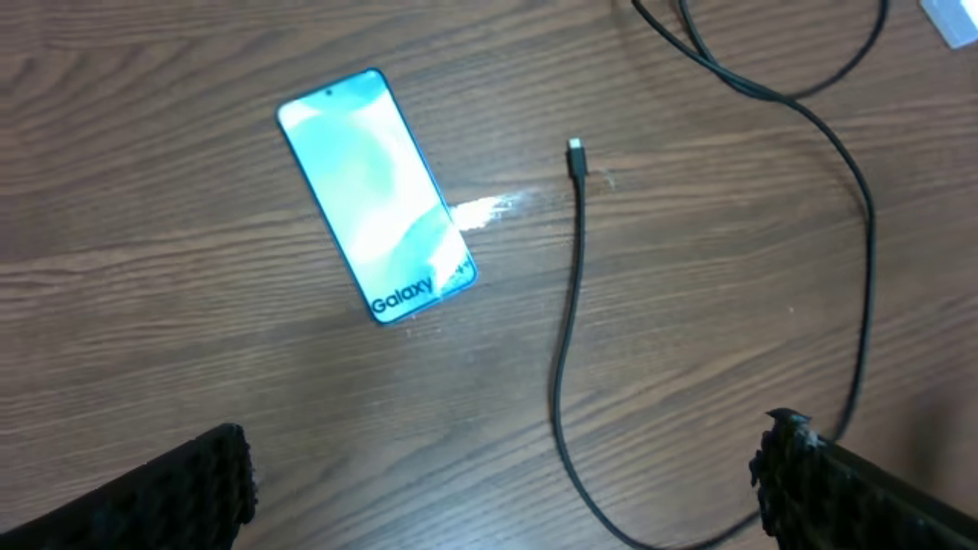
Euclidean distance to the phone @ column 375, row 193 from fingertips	0.255 m
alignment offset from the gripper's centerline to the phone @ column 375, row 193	0.075 m to the left, then 0.022 m down
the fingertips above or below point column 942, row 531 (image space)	above
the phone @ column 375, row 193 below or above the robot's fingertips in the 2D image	above
